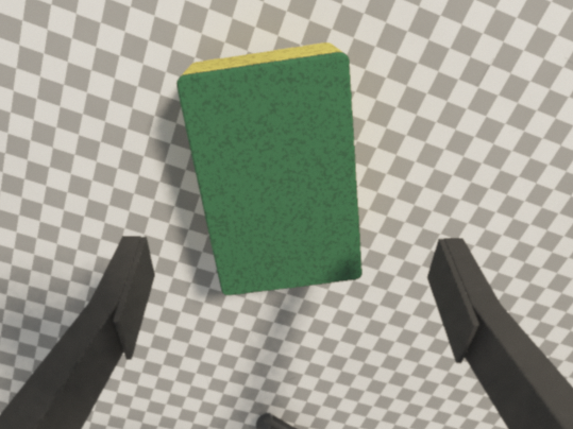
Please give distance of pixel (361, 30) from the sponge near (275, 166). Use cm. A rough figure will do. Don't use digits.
Seven centimetres.

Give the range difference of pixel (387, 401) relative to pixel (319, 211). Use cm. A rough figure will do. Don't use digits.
Eleven centimetres.

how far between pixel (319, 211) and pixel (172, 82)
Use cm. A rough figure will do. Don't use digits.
Nine centimetres.

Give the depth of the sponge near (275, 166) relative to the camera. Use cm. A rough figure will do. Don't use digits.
Nineteen centimetres.

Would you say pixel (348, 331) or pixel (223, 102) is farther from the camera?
Pixel (348, 331).

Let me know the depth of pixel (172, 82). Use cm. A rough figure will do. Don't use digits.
Twenty-one centimetres.

